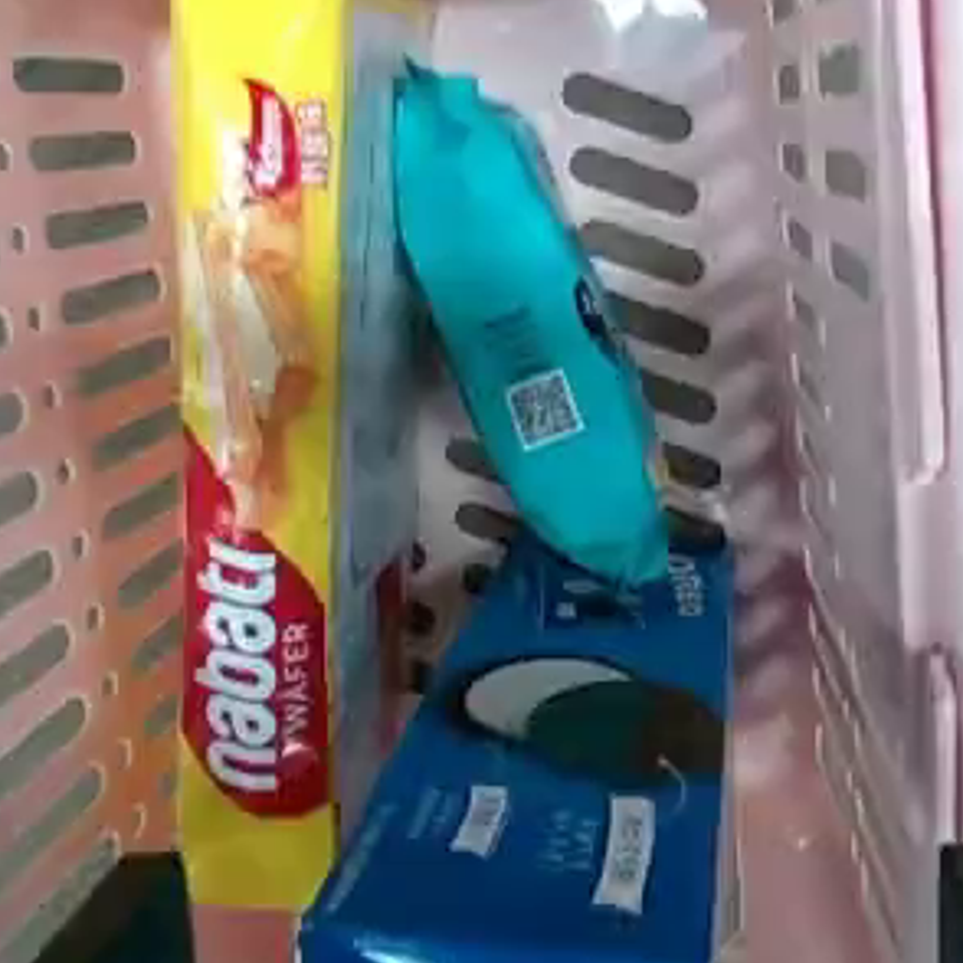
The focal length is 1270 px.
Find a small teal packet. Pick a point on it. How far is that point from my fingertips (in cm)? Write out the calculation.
Where the fingertips would meet: pixel (577, 856), depth ≈ 15.6 cm
Small teal packet: pixel (551, 388), depth ≈ 28.7 cm
Forward = object depth − fingertip depth = 28.7 − 15.6 = 13.1 cm
Right of the fingertips ≈ -1.3 cm
Down from the fingertips ≈ -6.0 cm
Total distance = √(forward² + right² + down²) = √(13.1² + (-1.3)² + (-6.0)²) = 14.5 cm
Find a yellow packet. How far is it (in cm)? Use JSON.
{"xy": [289, 37], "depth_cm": 22.7}
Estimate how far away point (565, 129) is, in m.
0.321
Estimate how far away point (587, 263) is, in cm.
29.8
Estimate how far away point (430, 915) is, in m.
0.181
